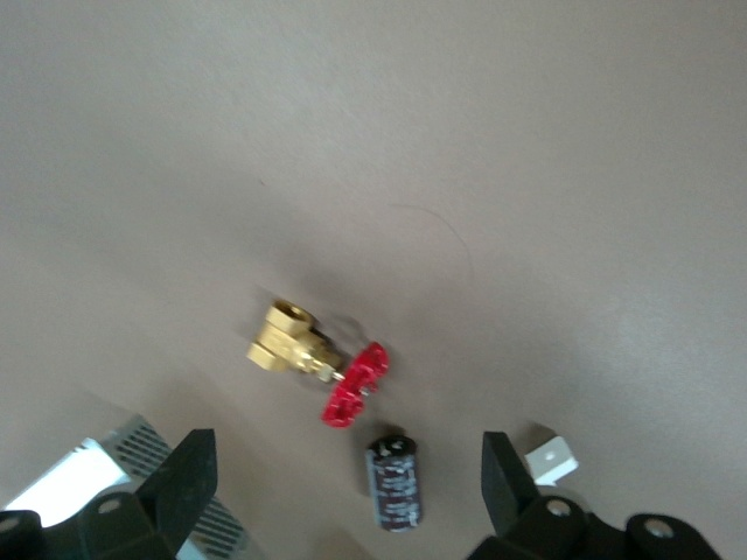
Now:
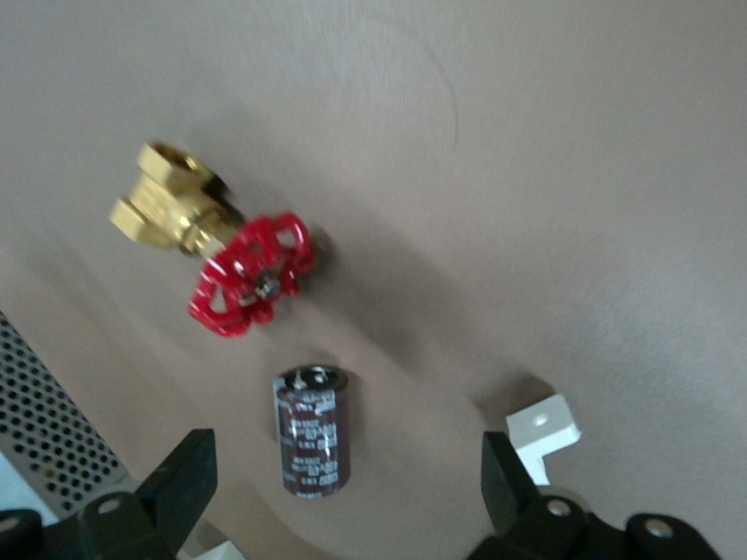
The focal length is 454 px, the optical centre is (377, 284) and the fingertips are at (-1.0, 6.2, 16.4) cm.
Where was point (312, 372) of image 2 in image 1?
[390, 442]
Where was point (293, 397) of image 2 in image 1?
[384, 462]
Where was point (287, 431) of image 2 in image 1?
[381, 486]
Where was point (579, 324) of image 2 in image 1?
[566, 386]
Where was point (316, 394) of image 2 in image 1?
[400, 459]
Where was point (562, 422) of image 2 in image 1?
[564, 456]
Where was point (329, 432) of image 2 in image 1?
[412, 483]
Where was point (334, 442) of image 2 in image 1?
[415, 490]
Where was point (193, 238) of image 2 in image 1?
[309, 365]
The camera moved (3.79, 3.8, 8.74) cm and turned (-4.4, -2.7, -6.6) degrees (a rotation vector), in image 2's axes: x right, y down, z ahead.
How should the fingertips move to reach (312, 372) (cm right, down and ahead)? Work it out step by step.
Same point in image 1: (390, 442)
Lens distortion: small
With the camera's turn undone = (390, 442) rotated by (4.4, 2.7, 6.6) degrees = (395, 406)
Disparity in x = 395 - 312 = 83 px
Pixels from centre = 395 - 377 = 18 px
Depth = (focal length · move right - pixels from centre · move ahead) / disparity = (454 · 3.79 - 18 · 8.74) / 83 = (1720.66 - 157.32) / 83 = 1563.34 / 83 = 18.8 cm
Right of the camera = (x - centre x) · depth / focal length = (312 - 377) · 18.8 / 454 = -2.7 cm
Down from the camera = (y - centre y) · depth / focal length = (372 - 284) · 18.8 / 454 = 3.6 cm
Offset = (right, down, depth) - fingertips = (-2.7, 3.6, 18.8) - (-1.0, 6.2, 16.4) = (-1.7, -2.6, 2.4) cm
Between the fingers? no
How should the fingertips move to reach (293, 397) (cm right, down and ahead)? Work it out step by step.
Same point in image 1: (384, 462)
Lens distortion: small
With the camera's turn undone = (384, 462) rotated by (4.4, 2.7, 6.6) degrees = (387, 424)
Disparity in x = 387 - 293 = 94 px
Pixels from centre = 387 - 377 = 10 px
Depth = (focal length · move right - pixels from centre · move ahead) / disparity = (454 · 3.79 - 10 · 8.74) / 94 = (1720.66 - 87.4) / 94 = 1633.26 / 94 = 17.4 cm
Right of the camera = (x - centre x) · depth / focal length = (293 - 377) · 17.4 / 454 = -3.2 cm
Down from the camera = (y - centre y) · depth / focal length = (397 - 284) · 17.4 / 454 = 4.3 cm
Offset = (right, down, depth) - fingertips = (-3.2, 4.3, 17.4) - (-1.0, 6.2, 16.4) = (-2.2, -1.9, 1.0) cm
Between the fingers? no
